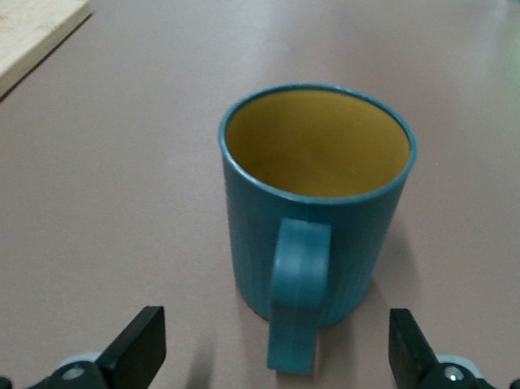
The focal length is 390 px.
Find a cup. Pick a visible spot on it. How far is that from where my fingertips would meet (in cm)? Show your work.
Where the fingertips would meet: at (278, 314), depth ≈ 16.4 cm
Cup: at (316, 204), depth ≈ 13.0 cm
Ahead = object depth − fingertip depth = 13.0 − 16.4 = -3.4 cm
Right of the fingertips ≈ 1.5 cm
Down from the fingertips ≈ -5.0 cm
Distance = √(ahead² + right² + down²) = √((-3.4)² + 1.5² + (-5.0)²) = 6.2 cm
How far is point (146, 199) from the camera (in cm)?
24.7
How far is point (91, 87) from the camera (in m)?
0.346
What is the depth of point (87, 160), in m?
0.270
